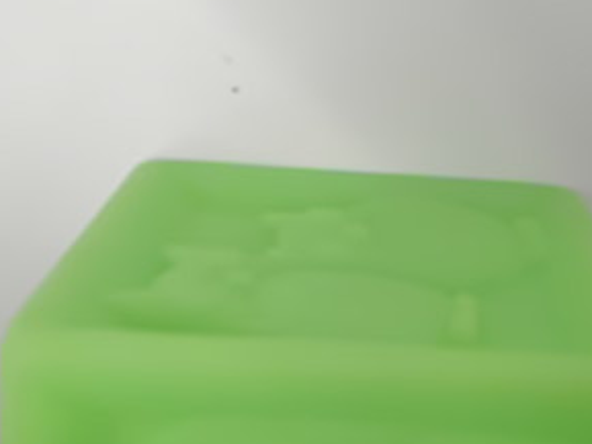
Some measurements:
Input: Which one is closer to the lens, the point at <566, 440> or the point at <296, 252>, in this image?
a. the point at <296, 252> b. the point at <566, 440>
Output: b.
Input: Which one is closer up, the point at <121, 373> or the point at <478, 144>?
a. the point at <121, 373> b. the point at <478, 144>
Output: a.
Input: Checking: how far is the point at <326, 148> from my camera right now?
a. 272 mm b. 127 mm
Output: b.
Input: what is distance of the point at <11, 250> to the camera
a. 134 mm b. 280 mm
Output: a.
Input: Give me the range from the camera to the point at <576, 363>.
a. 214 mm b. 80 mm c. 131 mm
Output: b.
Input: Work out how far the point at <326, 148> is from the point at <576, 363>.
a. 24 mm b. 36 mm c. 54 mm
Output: c.
